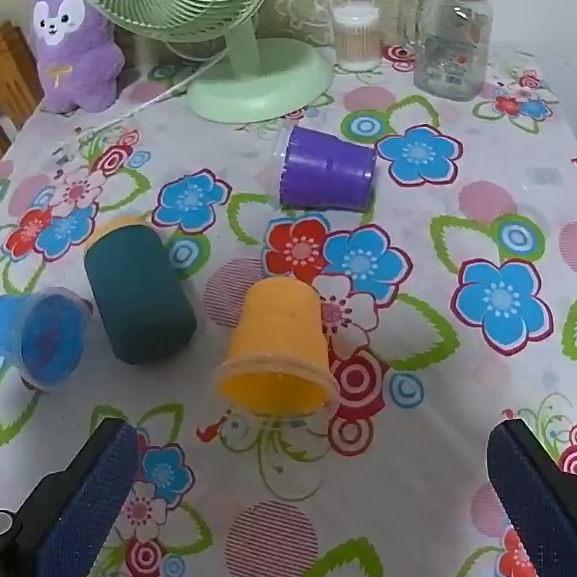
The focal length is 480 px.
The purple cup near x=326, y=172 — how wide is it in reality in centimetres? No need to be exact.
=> 7 cm.
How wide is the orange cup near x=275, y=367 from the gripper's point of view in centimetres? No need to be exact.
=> 6 cm.
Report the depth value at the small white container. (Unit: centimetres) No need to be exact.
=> 48 cm.
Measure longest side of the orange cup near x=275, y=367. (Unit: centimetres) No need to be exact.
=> 9 cm.
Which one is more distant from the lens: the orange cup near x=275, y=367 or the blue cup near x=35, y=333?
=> The blue cup.
